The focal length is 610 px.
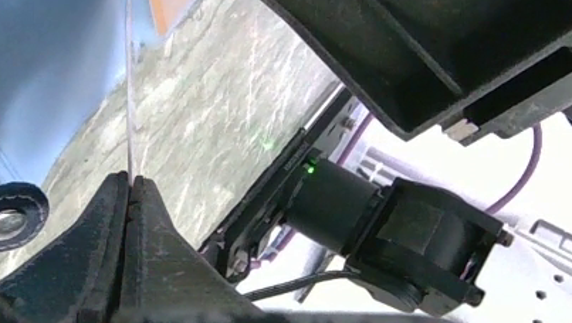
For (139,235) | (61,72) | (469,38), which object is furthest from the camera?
(469,38)

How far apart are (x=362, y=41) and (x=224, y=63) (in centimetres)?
11.2

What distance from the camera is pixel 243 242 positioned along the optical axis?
1.486ft

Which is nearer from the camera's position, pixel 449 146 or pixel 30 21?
pixel 30 21

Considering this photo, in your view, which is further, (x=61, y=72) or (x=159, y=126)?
(x=159, y=126)

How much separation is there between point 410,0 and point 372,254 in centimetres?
30.1

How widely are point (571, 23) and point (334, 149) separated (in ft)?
1.39

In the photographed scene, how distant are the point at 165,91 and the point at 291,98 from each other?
181 millimetres

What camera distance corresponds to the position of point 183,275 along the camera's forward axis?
8.6 cm

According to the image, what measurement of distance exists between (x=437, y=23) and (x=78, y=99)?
0.349ft

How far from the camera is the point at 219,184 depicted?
374 millimetres

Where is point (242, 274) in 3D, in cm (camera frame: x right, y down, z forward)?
(-3.4, 8.3, 46.5)

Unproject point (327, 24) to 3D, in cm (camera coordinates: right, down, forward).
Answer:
(1.2, -4.2, 19.2)

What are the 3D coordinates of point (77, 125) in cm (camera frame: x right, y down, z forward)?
(-6.4, -1.1, 18.0)

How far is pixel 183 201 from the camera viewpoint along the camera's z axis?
1.097ft

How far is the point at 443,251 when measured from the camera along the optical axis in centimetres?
44.9

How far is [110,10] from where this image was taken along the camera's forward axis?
168mm

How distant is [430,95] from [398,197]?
0.29m

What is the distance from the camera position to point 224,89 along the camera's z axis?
30.9 cm

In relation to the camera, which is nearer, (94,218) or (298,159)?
(94,218)

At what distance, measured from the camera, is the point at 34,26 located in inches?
5.54

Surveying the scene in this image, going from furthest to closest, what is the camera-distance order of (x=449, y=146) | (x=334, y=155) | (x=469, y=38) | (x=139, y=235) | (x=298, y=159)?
(x=449, y=146) > (x=334, y=155) > (x=298, y=159) > (x=469, y=38) > (x=139, y=235)

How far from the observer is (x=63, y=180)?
21.2 cm
